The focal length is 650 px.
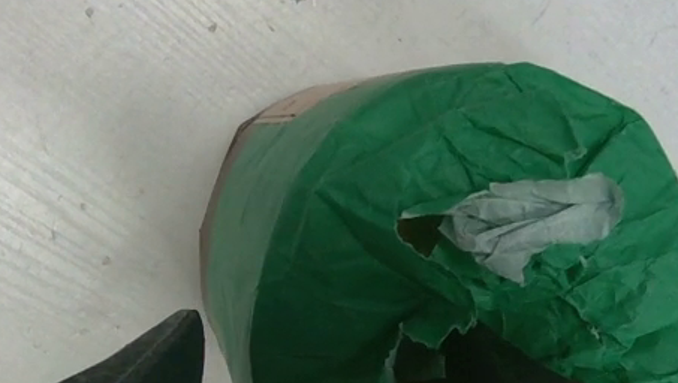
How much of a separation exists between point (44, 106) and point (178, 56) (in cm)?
4.7

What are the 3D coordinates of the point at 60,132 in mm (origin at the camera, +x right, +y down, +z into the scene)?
(-93, -19, 218)

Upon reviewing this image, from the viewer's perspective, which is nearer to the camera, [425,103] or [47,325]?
[425,103]

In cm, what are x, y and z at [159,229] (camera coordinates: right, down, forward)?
(-6.4, 1.4, 23.1)

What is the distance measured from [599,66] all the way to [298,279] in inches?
7.81

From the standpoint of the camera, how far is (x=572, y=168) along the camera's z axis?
4.85 inches

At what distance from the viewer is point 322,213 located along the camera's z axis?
117mm

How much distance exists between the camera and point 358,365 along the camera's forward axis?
116mm

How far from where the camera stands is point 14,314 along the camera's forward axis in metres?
0.22

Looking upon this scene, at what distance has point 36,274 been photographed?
0.22 metres

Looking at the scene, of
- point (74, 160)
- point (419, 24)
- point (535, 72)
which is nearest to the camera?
point (535, 72)

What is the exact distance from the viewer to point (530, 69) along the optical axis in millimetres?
129

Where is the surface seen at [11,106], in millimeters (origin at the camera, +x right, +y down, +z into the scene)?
(-107, -27, 212)

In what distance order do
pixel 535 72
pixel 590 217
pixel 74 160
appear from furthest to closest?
1. pixel 74 160
2. pixel 535 72
3. pixel 590 217

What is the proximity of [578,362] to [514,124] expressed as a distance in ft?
0.16

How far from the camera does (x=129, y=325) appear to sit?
0.766 feet

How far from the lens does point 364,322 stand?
0.381ft

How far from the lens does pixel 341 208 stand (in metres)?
0.12

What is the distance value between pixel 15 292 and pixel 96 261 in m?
0.03

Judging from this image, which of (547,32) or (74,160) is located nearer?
(74,160)

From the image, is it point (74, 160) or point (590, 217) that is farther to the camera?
point (74, 160)

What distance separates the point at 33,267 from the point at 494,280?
17.0cm

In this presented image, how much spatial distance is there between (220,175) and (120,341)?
0.07 m
